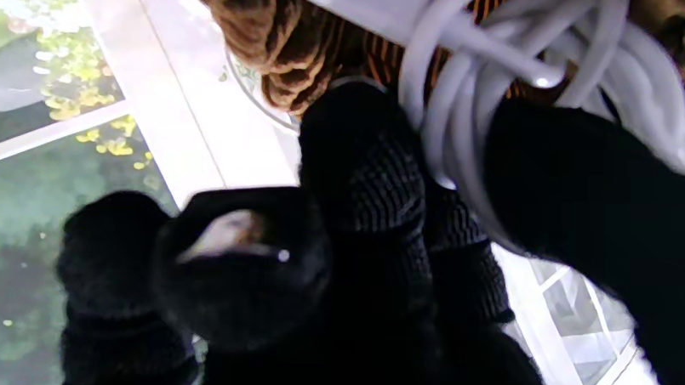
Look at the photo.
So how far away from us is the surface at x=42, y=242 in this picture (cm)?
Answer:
38.7 cm
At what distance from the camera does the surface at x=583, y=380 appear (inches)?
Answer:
25.9 in
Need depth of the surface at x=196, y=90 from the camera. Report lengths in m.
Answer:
0.432 m
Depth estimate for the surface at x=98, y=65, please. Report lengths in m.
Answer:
0.395 m
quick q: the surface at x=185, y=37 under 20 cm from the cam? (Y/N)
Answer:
N
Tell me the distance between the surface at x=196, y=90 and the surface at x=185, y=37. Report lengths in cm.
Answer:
4.9 cm
